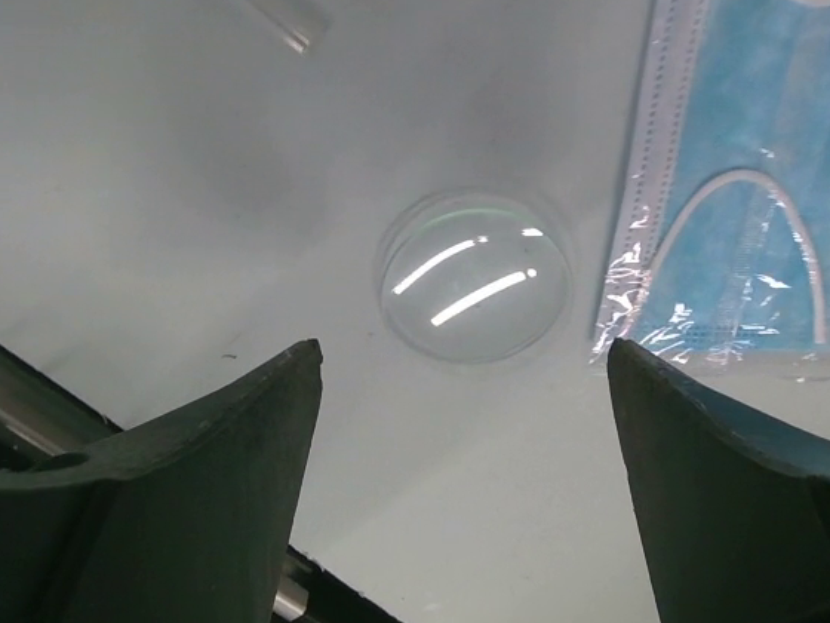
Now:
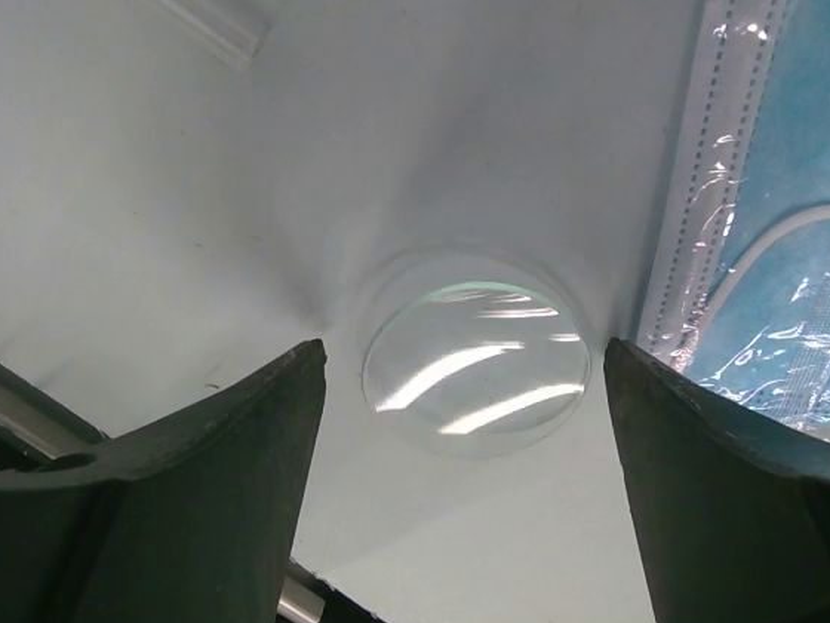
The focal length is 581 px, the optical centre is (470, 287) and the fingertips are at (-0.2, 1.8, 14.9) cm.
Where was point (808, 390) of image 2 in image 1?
[731, 322]
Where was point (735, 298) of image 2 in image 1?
[677, 247]
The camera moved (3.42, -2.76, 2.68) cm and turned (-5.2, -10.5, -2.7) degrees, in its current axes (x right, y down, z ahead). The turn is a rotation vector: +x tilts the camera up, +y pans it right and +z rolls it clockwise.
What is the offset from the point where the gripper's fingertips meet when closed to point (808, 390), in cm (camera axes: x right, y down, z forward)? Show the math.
Match in image 1: (731, 322)
Lens distortion: small
Without the rotation = (731, 322) rotated by (5.2, 10.5, 2.7) degrees = (870, 286)
Disparity in y = 286 - 390 = -104 px
Pixels from centre = 286 - 287 = -1 px
Depth = (focal length * move down - pixels from centre * move ahead) / disparity = (581 * (-2.76) - (-1) * 2.68) / (-104) = (-1603.56 - (-2.68)) / (-104) = -1600.88 / (-104) = 15.4 cm
Right of the camera ≈ 9.1 cm
Down from the camera ≈ 2.8 cm
Offset = (right, down, depth) - fingertips = (9.1, 2.8, 15.4) - (-0.2, 1.8, 14.9) = (9.3, 1.0, 0.5) cm
Between the fingers? no
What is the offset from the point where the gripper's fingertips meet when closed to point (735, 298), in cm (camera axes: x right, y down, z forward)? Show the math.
Match in image 1: (677, 247)
Lens distortion: small
Without the rotation = (677, 247) rotated by (5.2, 10.5, 2.7) degrees = (813, 201)
Disparity in y = 201 - 298 = -97 px
Pixels from centre = 201 - 287 = -86 px
Depth = (focal length * move down - pixels from centre * move ahead) / disparity = (581 * (-2.76) - (-86) * 2.68) / (-97) = (-1603.56 - (-230.48)) / (-97) = -1373.08 / (-97) = 14.2 cm
Right of the camera = (x - centre x) * depth / focal length = (735 - 470) * 14.2 / 581 = 6.5 cm
Down from the camera = (y - centre y) * depth / focal length = (298 - 287) * 14.2 / 581 = 0.3 cm
Offset = (right, down, depth) - fingertips = (6.5, 0.3, 14.2) - (-0.2, 1.8, 14.9) = (6.7, -1.5, -0.7) cm
Between the fingers? no
